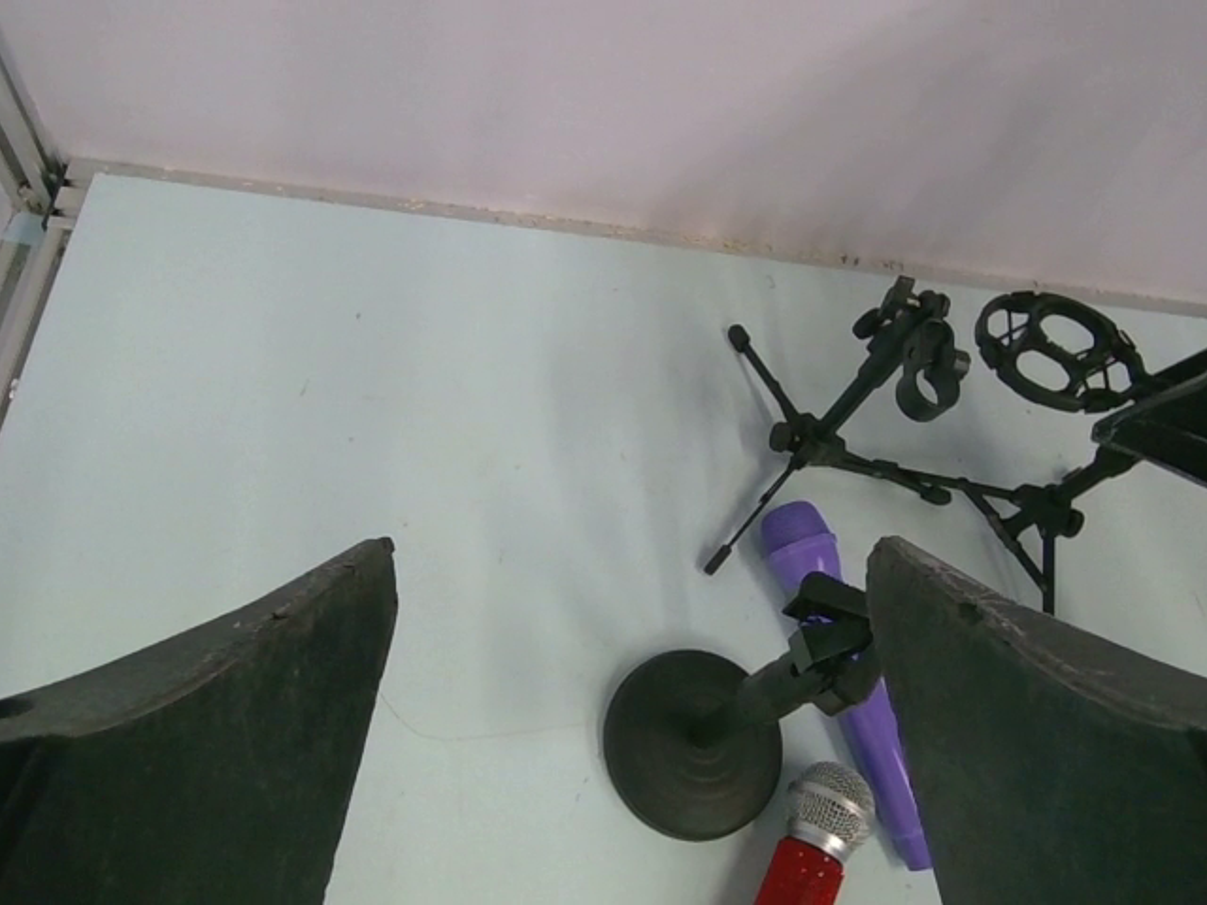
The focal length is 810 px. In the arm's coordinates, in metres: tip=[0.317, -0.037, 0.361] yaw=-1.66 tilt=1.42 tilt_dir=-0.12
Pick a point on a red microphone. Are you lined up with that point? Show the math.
Red microphone: pixel (830, 796)
Going straight down, the gripper lands at: (487, 817)
Offset right in the picture ≈ 0.185 m
Offset up in the picture ≈ 0.010 m
Picture right, in the arm's axes = (cos(yaw), sin(yaw)) = (cos(-1.66), sin(-1.66)) = (-0.089, -0.996)
Picture up, in the arm's axes = (-sin(yaw), cos(yaw)) = (0.996, -0.089)
Move = offset right × picture right + offset up × picture up = 0.185 × (-0.089, -0.996) + 0.010 × (0.996, -0.089) = (-0.007, -0.185) m
New position = tip + move = (0.317, -0.037) + (-0.007, -0.185) = (0.310, -0.222) m
Length of the move = √((-0.007)² + (-0.185)²) = 0.185 m
Lined up (within 0.02 m)? 0.185 ≥ 0.02, so no
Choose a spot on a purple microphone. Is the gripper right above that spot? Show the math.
Purple microphone: pixel (796, 538)
Going straight down, the gripper lands at: (487, 817)
Offset right in the picture ≈ 0.182 m
Offset up in the picture ≈ 0.169 m
Picture right, in the arm's axes = (cos(yaw), sin(yaw)) = (cos(-1.66), sin(-1.66)) = (-0.089, -0.996)
Picture up, in the arm's axes = (-sin(yaw), cos(yaw)) = (0.996, -0.089)
Move = offset right × picture right + offset up × picture up = 0.182 × (-0.089, -0.996) + 0.169 × (0.996, -0.089) = (0.152, -0.196) m
New position = tip + move = (0.317, -0.037) + (0.152, -0.196) = (0.469, -0.233) m
Length of the move = √(0.152² + (-0.196)²) = 0.248 m
Lined up (within 0.02 m)? 0.248 ≥ 0.02, so no
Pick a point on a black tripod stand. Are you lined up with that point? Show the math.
Black tripod stand: pixel (902, 329)
Going straight down, the gripper lands at: (487, 817)
Offset right in the picture ≈ 0.198 m
Offset up in the picture ≈ 0.239 m
Picture right, in the arm's axes = (cos(yaw), sin(yaw)) = (cos(-1.66), sin(-1.66)) = (-0.089, -0.996)
Picture up, in the arm's axes = (-sin(yaw), cos(yaw)) = (0.996, -0.089)
Move = offset right × picture right + offset up × picture up = 0.198 × (-0.089, -0.996) + 0.239 × (0.996, -0.089) = (0.220, -0.218) m
New position = tip + move = (0.317, -0.037) + (0.220, -0.218) = (0.537, -0.255) m
Length of the move = √(0.220² + (-0.218)²) = 0.310 m
Lined up (within 0.02 m)? 0.310 ≥ 0.02, so no
